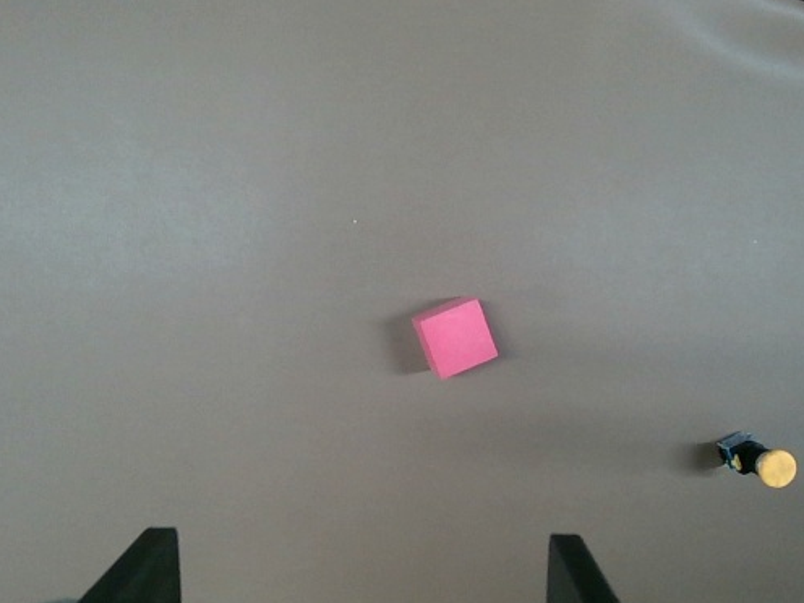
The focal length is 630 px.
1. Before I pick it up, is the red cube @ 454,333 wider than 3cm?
yes
